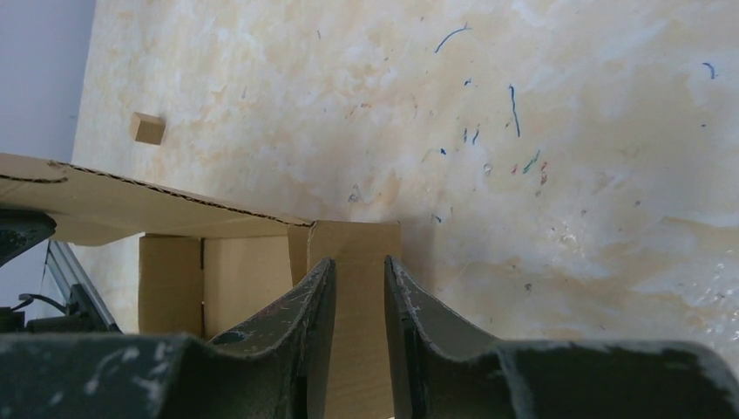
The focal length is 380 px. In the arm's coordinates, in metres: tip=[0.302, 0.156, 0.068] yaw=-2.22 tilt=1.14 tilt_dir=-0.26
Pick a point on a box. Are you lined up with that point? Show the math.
Box: at (227, 253)
Where the gripper would land, going straight down: (429, 264)
Error right in the picture ≈ -0.187 m
Error up in the picture ≈ 0.007 m
Picture right, in the arm's axes = (cos(yaw), sin(yaw)) = (cos(-2.22), sin(-2.22)) = (-0.605, -0.797)
Picture up, in the arm's axes = (-sin(yaw), cos(yaw)) = (0.797, -0.605)
Move = error right · picture right + error up · picture up = -0.187 · (-0.605, -0.797) + 0.007 · (0.797, -0.605) = (0.119, 0.145) m
Goal = tip + move = (0.302, 0.156) + (0.119, 0.145) = (0.421, 0.301) m
Length of the move = √(0.119² + 0.145²) = 0.188 m
Lined up (within 0.02 m)? 0.188 ≥ 0.02, so no
